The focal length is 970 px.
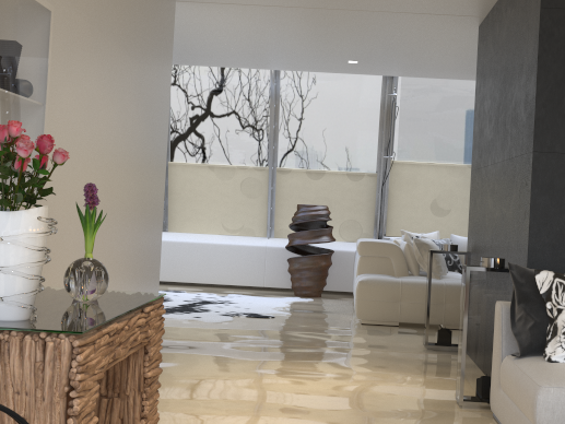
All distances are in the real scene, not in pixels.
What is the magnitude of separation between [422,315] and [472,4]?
139 inches

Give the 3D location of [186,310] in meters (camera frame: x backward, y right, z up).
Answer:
(-10.44, -1.02, -1.06)

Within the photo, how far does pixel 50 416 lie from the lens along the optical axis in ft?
9.89

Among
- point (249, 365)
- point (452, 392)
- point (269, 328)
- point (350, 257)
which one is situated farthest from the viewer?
point (350, 257)

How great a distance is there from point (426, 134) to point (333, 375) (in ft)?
23.5

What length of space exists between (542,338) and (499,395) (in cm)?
47

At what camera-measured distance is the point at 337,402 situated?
5.92 metres

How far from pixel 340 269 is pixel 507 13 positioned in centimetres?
685

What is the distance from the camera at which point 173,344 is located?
7995 millimetres

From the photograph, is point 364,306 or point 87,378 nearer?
point 87,378

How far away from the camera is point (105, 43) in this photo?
6.12m

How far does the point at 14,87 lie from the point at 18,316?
1.24 metres

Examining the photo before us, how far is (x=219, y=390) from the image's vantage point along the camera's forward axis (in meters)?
6.12

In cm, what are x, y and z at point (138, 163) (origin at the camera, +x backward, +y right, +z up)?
(-729, -108, 36)

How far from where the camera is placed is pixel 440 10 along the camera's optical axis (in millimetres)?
8075

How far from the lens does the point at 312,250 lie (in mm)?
13342

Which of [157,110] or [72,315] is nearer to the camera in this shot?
[72,315]

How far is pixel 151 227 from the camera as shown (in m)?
7.92

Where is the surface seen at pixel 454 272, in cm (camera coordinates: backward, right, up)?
(-841, 150, -53)

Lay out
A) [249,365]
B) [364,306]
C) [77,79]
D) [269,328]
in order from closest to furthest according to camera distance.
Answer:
[77,79], [249,365], [269,328], [364,306]

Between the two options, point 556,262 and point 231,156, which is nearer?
point 556,262

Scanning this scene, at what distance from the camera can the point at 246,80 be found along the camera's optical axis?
13.4m

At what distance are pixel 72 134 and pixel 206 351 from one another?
2.75 meters
